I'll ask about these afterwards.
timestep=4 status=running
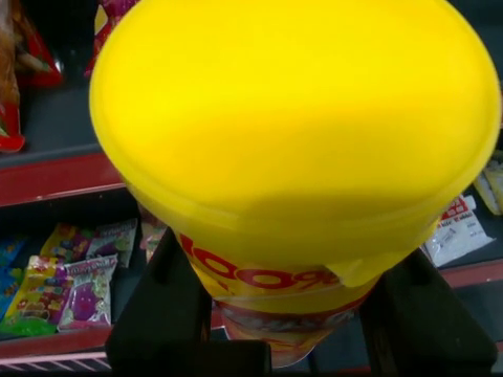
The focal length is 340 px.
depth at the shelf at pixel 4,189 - 0.36 meters
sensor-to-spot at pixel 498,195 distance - 0.76 meters
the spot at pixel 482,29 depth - 0.46 meters
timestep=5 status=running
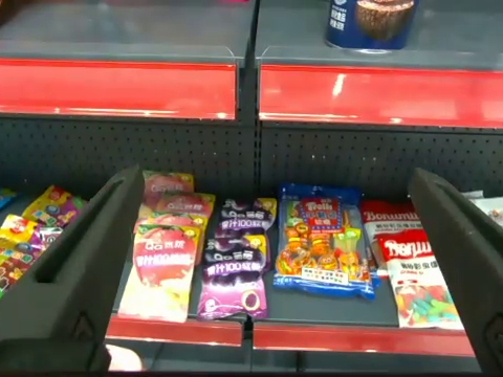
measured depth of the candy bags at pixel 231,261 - 0.60 meters
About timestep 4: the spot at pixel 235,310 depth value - 0.08 meters
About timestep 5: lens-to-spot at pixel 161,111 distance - 0.26 meters
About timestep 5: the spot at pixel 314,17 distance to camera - 0.33 meters
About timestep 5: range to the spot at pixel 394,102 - 0.25 meters
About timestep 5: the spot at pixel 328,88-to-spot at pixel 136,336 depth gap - 0.29 meters
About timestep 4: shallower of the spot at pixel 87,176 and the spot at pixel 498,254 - the spot at pixel 87,176
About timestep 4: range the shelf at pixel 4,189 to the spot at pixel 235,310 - 0.39 meters
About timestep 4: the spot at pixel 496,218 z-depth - 0.74 meters
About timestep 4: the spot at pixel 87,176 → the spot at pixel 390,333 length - 0.35 meters
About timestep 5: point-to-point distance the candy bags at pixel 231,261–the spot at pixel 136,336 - 0.19 meters
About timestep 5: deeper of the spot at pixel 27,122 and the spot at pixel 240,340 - the spot at pixel 27,122
